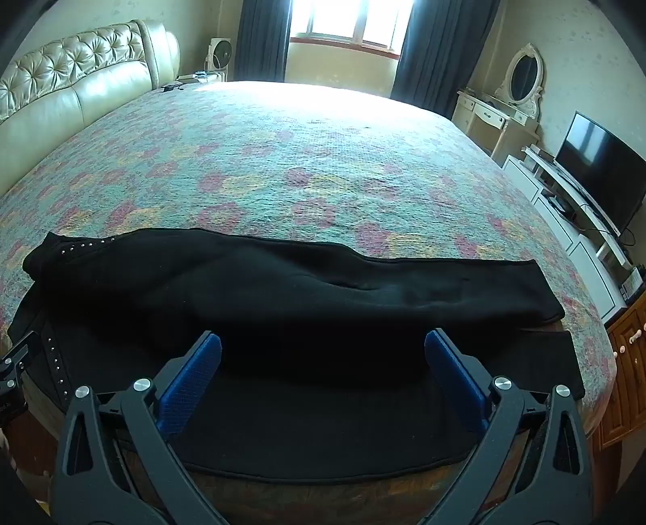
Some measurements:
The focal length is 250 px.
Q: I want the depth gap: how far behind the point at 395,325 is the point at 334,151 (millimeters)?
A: 290
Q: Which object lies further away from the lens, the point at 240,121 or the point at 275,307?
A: point at 240,121
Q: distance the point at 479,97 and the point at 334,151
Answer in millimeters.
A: 2802
